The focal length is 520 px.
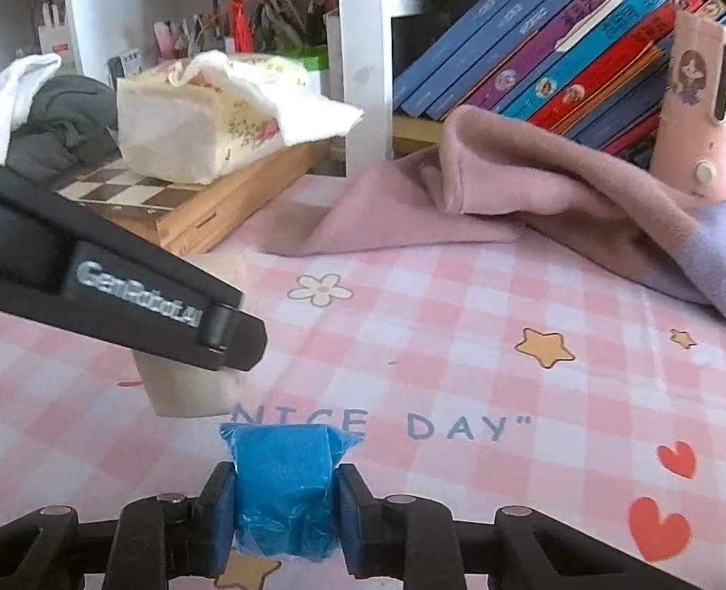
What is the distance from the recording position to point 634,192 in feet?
1.09

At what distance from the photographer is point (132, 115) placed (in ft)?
1.10

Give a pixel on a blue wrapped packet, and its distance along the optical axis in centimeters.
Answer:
(285, 492), 12.1 centimeters

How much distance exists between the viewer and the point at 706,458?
0.23m

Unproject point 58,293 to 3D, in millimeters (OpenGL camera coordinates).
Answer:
(-46, 1, -71)

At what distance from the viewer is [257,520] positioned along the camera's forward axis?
0.12 metres

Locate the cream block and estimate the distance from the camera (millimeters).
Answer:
(191, 393), 161 millimeters

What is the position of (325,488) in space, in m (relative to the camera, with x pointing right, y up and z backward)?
(-0.008, -0.047, -0.122)

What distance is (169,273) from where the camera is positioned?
0.09 meters

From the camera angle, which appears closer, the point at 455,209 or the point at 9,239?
the point at 9,239

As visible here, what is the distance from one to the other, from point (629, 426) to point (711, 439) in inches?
2.17

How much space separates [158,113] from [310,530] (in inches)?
11.92

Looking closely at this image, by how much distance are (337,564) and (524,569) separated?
0.442 feet

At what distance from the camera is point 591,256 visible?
378mm

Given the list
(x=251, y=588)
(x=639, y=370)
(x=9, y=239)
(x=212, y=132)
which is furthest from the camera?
(x=212, y=132)

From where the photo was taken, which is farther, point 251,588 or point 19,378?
point 19,378

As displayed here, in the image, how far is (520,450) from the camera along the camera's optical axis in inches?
9.15

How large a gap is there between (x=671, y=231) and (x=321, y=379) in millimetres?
256

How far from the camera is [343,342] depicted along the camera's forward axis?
29.3 cm
